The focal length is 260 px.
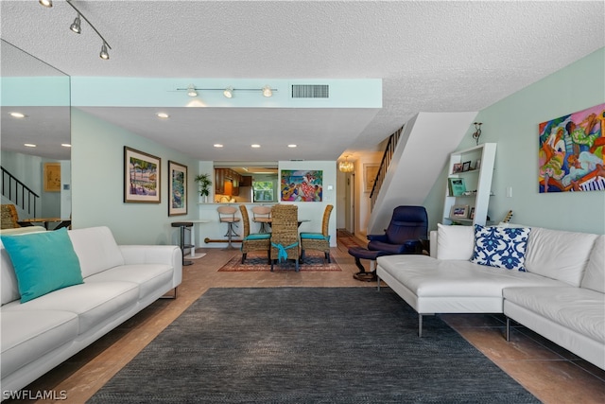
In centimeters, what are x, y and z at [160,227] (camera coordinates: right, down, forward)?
(-270, 48, 489)

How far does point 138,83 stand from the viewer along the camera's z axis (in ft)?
9.58

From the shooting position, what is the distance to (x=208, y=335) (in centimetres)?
224

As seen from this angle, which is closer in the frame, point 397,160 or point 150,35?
point 150,35

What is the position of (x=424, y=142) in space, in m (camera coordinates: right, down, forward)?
(2.08, -1.01, 4.38)

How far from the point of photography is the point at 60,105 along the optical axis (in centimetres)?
286

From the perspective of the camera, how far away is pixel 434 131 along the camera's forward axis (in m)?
4.21

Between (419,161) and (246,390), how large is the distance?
442cm

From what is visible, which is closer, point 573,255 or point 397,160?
point 573,255

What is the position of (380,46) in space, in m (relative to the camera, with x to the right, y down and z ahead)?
(0.68, -1.36, 2.26)

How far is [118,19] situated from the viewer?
1942 mm

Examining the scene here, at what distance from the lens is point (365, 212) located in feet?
25.9

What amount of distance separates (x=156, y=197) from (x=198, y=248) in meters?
2.49

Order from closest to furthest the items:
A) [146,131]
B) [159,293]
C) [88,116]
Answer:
1. [159,293]
2. [88,116]
3. [146,131]

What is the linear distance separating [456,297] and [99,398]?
260 centimetres

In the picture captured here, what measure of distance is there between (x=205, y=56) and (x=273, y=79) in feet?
2.53

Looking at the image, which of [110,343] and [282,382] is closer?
[282,382]

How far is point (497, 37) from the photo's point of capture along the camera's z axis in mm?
2125

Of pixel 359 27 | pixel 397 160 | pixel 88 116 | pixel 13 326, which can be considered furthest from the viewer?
pixel 397 160

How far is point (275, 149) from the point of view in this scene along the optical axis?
5492mm

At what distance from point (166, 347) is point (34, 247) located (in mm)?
1233

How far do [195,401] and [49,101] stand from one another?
10.7 ft

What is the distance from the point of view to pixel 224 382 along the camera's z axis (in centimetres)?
165
